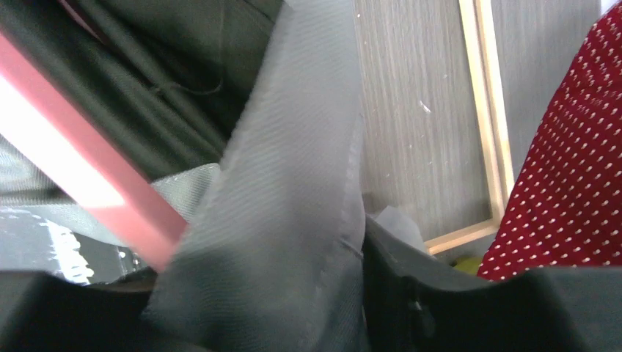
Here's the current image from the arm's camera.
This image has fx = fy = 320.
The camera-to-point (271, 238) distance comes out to 7.8 cm.
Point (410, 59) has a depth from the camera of 45.6 cm.
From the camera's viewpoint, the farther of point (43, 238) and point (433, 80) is point (433, 80).
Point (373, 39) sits 44.0 cm from the camera.
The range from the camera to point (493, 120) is 48.1 cm.
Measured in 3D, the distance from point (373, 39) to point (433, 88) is 11.5 cm.
